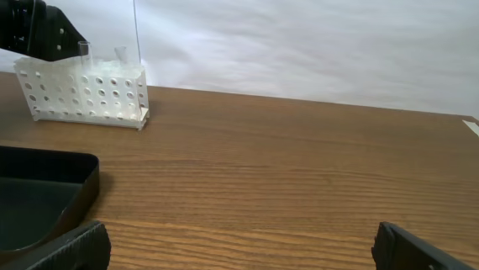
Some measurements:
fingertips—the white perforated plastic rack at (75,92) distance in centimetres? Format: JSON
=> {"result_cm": 43.6}
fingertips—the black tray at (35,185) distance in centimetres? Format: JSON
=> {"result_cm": 34.1}
